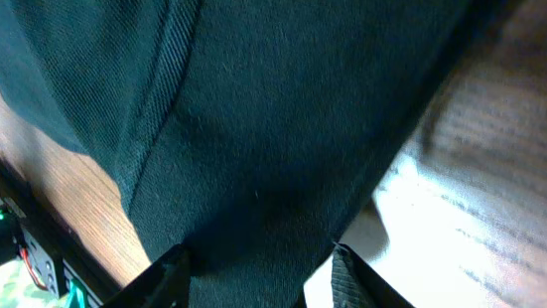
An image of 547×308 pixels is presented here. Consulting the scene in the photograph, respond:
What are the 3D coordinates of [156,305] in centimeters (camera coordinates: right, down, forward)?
(-2.5, 3.2, 6.7)

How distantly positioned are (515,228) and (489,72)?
0.049 meters

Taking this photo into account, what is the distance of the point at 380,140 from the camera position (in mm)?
102

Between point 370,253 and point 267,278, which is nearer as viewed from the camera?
point 267,278

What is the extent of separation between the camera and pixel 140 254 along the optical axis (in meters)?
0.260

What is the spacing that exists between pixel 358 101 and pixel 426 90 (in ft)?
0.065

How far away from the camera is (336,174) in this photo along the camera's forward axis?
10.7cm

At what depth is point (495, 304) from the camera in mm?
113

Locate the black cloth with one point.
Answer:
[274, 104]

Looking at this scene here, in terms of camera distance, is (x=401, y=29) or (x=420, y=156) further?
(x=420, y=156)

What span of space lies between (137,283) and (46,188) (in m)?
0.358

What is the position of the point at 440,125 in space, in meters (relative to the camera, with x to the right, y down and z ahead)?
(0.054, -0.009, 0.106)

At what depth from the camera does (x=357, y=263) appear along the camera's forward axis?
0.272ft

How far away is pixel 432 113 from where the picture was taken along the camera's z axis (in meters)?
0.106

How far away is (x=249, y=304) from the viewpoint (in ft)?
0.377

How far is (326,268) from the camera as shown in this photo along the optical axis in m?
0.151

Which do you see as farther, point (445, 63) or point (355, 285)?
point (445, 63)

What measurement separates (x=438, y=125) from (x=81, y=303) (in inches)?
14.08
